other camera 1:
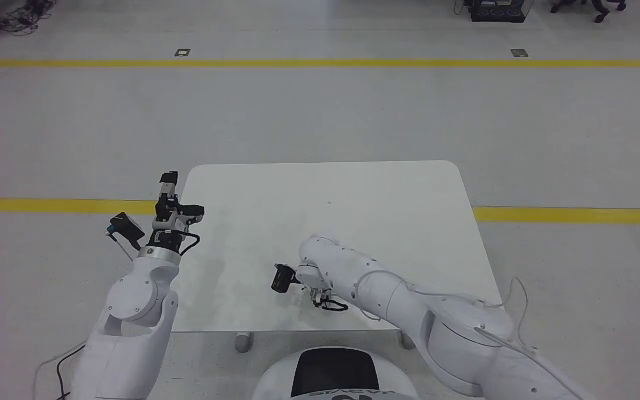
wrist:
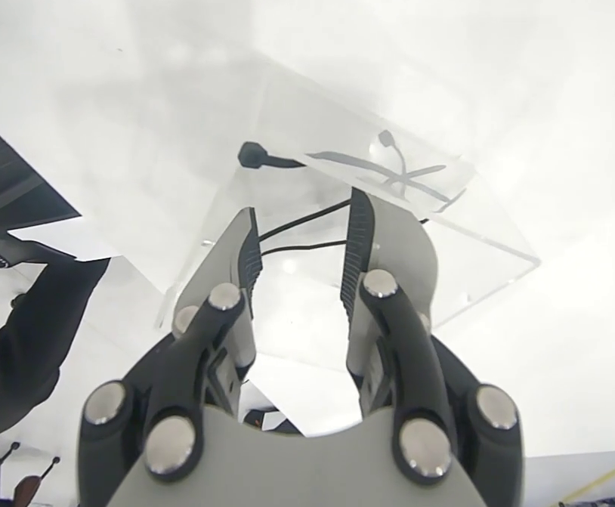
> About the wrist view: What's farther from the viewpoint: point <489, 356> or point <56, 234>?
point <56, 234>
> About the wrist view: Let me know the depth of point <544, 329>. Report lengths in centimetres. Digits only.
22.6
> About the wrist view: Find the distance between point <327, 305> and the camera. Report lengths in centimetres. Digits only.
19.7
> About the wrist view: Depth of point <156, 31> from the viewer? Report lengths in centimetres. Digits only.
8.7
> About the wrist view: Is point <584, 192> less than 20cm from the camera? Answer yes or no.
Yes.
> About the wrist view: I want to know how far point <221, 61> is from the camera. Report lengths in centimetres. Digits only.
9.4
